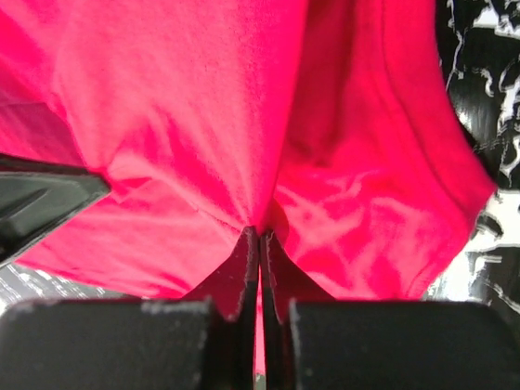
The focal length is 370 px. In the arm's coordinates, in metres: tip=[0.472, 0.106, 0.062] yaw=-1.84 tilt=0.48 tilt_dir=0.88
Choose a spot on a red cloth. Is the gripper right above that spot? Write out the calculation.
Red cloth: pixel (236, 94)
Going straight down, the gripper lands at: (297, 176)
Offset right in the picture: about -0.029 m
Offset up in the picture: about 0.041 m
Picture right, in the arm's axes = (cos(yaw), sin(yaw)) = (cos(-1.84), sin(-1.84)) = (-0.266, -0.964)
Picture up, in the arm's axes = (-sin(yaw), cos(yaw)) = (0.964, -0.266)
Move = offset right * picture right + offset up * picture up = -0.029 * (-0.266, -0.964) + 0.041 * (0.964, -0.266) = (0.047, 0.017) m
Goal = tip + move = (0.472, 0.106) + (0.047, 0.017) = (0.519, 0.123) m
Distance to move = sqrt(0.047^2 + 0.017^2) = 0.050 m
Lined up (within 0.02 m)? 0.050 >= 0.02, so no
